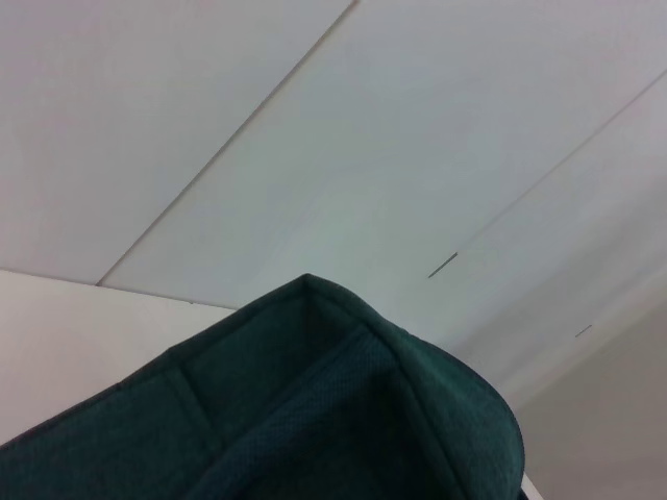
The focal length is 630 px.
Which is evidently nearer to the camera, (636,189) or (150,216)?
(150,216)

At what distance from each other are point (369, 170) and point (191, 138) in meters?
0.16

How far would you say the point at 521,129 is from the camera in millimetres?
568

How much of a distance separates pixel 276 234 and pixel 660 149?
1.729 ft

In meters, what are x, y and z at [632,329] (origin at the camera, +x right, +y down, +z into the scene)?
(0.759, 0.192, 1.597)

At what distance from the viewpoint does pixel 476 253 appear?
2.426 ft

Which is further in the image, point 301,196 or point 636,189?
point 636,189

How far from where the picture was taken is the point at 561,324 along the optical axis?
121.1cm

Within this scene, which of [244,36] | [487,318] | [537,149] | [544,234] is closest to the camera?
[244,36]

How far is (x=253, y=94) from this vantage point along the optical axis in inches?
14.97

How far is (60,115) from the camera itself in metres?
0.33

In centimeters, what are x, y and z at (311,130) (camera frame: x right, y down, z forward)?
(-1.1, -8.3, 43.1)

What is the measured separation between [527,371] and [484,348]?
1.206 ft

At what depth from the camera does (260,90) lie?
38.0 centimetres

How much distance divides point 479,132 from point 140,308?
310mm

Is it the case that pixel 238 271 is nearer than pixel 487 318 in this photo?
Yes

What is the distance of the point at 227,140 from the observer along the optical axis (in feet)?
1.31

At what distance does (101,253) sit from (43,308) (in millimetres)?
51

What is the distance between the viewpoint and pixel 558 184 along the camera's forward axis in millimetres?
701

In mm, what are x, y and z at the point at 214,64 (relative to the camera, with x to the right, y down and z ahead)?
(-62, -104, 350)

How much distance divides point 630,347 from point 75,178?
1.55 meters

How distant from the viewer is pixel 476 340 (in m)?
1.01

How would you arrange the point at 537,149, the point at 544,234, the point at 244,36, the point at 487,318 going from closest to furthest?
the point at 244,36 → the point at 537,149 → the point at 544,234 → the point at 487,318
